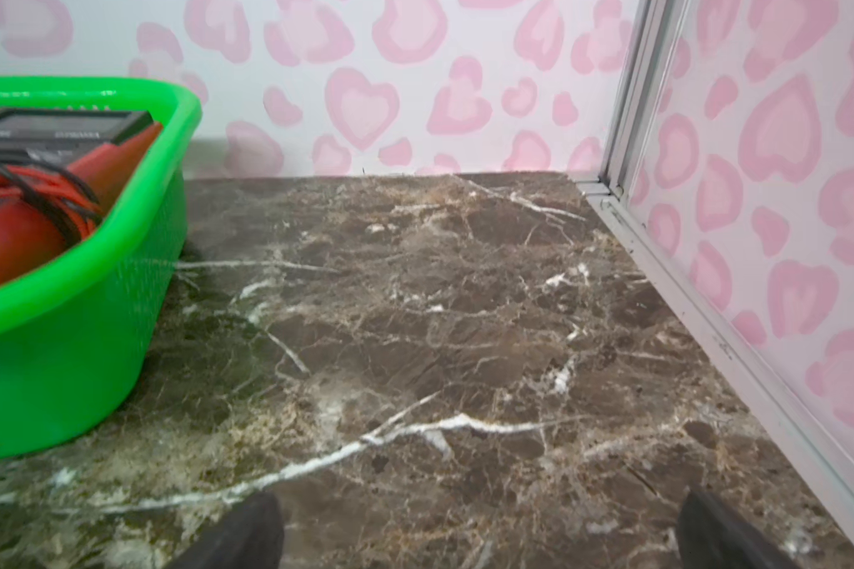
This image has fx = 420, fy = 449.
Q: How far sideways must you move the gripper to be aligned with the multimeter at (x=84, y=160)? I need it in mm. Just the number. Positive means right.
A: -194
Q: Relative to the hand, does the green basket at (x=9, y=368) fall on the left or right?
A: left
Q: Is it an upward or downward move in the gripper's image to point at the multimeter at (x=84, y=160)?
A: up
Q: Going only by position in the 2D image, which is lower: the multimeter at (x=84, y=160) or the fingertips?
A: the fingertips
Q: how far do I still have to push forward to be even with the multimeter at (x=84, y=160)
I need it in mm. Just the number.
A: 143
